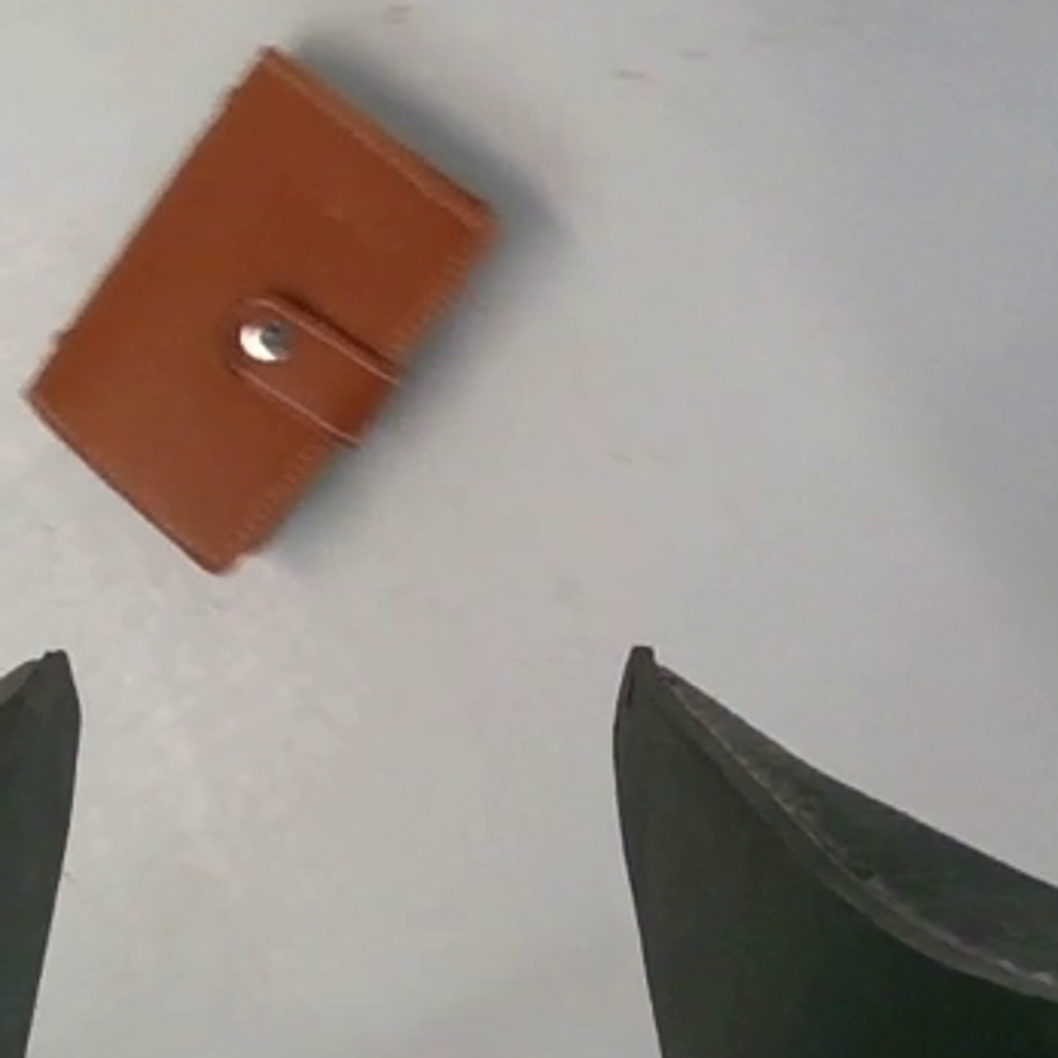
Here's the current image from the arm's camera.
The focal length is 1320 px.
Judging by the image, how wide do you think the card holder is?
(A) 59.6 cm
(B) 10.2 cm
(C) 33.1 cm
(D) 18.4 cm

B

the depth at the card holder?
(A) 59.4 cm
(B) 230.7 cm
(C) 30.2 cm
(D) 117.1 cm

C

